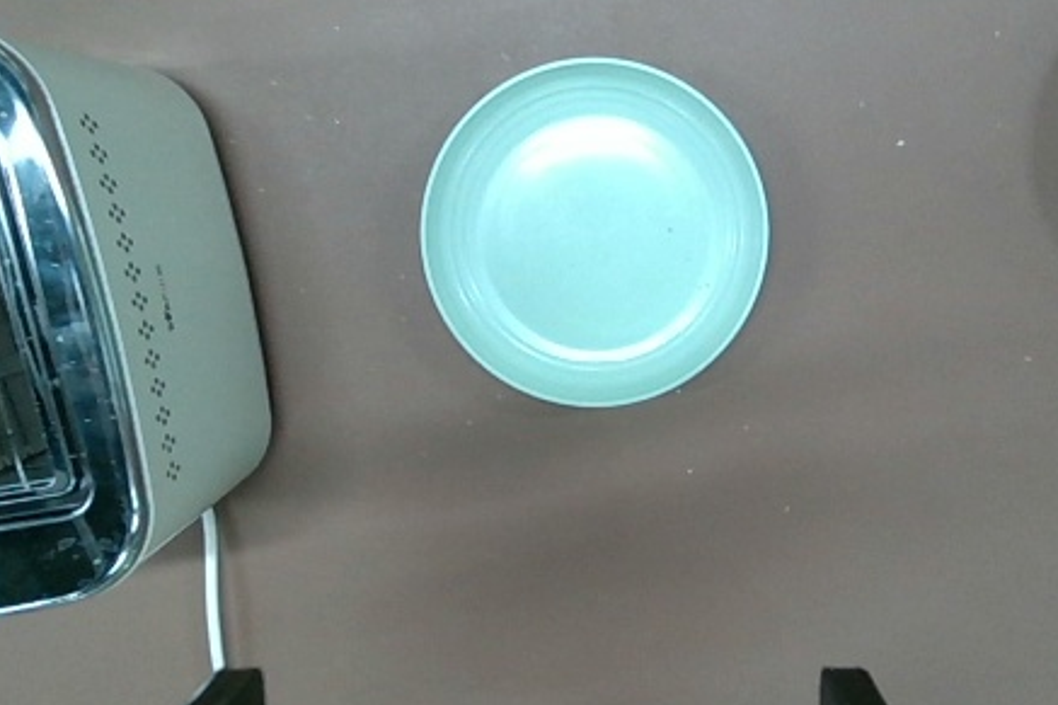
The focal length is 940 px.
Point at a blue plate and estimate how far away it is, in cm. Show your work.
Pixel: (594, 219)
Edges: (422, 232), (768, 232)
Size in the image = 768 - 422 = 346 px
Real size ≈ 20.0 cm
Depth = focal length * real size / size in the image = 940 * 20.0 / 346 = 54.3 cm
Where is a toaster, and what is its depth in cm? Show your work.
Pixel: (35, 202)
Edges: (47, 52), (47, 604)
Size in the image = 604 - 52 = 552 px
Real size ≈ 23.7 cm
Depth = focal length * real size / size in the image = 940 * 23.7 / 552 = 40.4 cm
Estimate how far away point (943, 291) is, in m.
0.570
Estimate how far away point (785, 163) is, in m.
0.557
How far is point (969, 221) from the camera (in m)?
0.564
